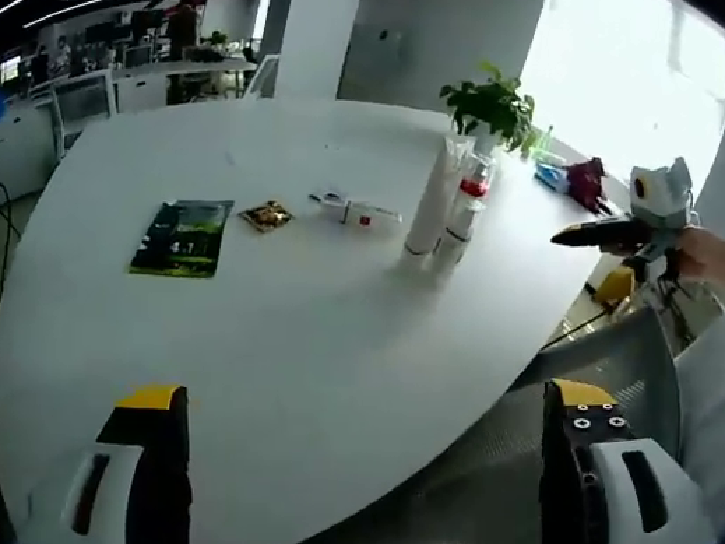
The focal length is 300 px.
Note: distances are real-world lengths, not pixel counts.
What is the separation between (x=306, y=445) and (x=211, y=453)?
78 millimetres

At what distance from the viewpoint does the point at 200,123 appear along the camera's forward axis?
656 mm

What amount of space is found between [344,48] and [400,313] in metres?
3.132

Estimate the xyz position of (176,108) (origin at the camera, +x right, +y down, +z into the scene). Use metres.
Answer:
(-0.639, -0.543, 0.745)

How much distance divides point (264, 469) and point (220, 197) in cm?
38.9

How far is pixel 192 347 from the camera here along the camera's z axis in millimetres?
240

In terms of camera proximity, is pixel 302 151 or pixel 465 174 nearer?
pixel 465 174

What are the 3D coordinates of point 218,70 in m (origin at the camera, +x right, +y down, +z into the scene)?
(-1.147, -1.560, 1.725)

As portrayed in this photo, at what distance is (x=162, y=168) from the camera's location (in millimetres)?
451

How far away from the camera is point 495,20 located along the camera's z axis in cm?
171.6

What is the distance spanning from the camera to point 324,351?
0.276 m

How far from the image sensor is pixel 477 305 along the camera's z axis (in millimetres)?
371

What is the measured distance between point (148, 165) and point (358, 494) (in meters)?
0.630

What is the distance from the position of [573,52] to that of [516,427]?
267.1 centimetres

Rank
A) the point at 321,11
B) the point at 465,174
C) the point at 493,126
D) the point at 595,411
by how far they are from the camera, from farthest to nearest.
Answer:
the point at 321,11 > the point at 493,126 > the point at 465,174 > the point at 595,411

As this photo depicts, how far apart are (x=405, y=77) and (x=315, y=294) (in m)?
3.195

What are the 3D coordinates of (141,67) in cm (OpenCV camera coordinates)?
(-211.1, -187.1, 168.0)

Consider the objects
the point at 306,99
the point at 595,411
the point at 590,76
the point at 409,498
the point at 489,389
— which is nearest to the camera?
the point at 595,411

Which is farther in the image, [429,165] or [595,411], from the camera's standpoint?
[429,165]

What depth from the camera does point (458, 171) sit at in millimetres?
309

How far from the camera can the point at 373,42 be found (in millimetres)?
2751

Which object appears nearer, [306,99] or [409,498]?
[409,498]

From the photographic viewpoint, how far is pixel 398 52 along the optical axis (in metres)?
2.591
